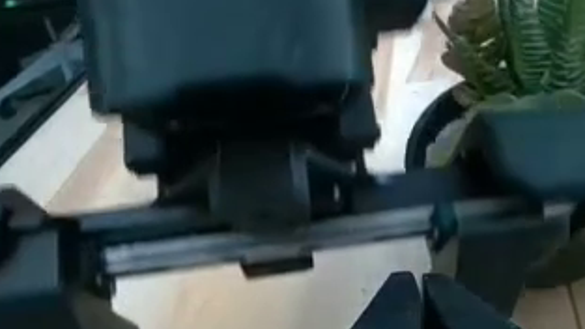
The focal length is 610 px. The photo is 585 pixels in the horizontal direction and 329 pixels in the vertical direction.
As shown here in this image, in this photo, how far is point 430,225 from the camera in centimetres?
15.2

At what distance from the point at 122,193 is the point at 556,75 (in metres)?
0.267

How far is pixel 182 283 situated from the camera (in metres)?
0.306

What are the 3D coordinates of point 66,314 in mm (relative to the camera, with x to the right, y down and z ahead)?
(-48, 33, 136)

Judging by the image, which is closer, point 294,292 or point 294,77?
point 294,77

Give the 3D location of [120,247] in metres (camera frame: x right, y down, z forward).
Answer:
(-0.042, 0.021, 0.156)

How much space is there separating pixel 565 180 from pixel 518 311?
125 millimetres

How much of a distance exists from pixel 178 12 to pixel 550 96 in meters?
0.165

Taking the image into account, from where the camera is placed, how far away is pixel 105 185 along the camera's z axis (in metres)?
0.404

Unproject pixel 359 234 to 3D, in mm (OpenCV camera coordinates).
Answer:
(17, 18, 154)

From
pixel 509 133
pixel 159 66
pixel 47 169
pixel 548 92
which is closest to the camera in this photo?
pixel 159 66

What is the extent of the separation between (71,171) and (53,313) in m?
0.312

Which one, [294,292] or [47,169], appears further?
[47,169]

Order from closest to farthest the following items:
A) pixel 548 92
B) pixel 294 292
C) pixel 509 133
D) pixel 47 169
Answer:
pixel 509 133 < pixel 548 92 < pixel 294 292 < pixel 47 169

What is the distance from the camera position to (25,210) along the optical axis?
0.485ft

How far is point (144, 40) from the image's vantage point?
0.338 feet

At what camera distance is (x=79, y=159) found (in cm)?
44.3

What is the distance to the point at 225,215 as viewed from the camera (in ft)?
0.452

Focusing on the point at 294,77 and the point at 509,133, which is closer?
the point at 294,77

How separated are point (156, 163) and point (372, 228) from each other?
0.178ft

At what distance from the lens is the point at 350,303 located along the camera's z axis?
26.8 centimetres

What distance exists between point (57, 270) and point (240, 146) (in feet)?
0.155

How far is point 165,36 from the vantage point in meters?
0.103
